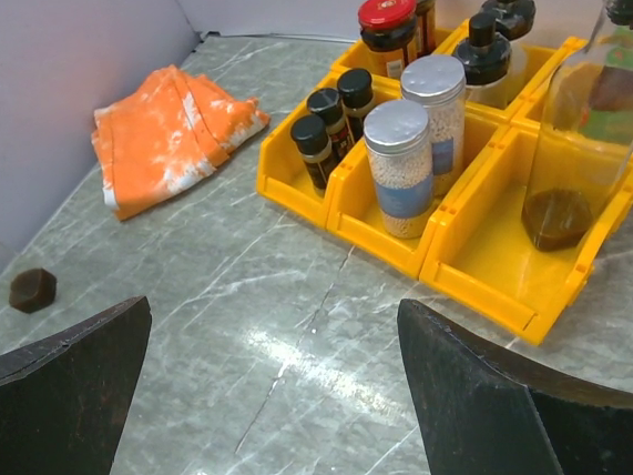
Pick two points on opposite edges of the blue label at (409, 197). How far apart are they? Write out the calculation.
Real size ≈ 5.2 cm
Edge pixels: (379, 202), (431, 195)
Apparent size = √((431 - 379)² + (202 - 195)²) = 52 px
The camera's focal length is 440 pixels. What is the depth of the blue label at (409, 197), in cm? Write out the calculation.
Distance = focal length × real size / apparent size = 440 × 5.2 / 52 = 44.0 cm
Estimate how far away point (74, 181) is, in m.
0.80
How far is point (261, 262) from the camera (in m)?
0.54
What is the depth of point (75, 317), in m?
0.60
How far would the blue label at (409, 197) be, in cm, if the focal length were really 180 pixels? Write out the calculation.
Distance = focal length × real size / apparent size = 180 × 5.2 / 52 = 18.0 cm
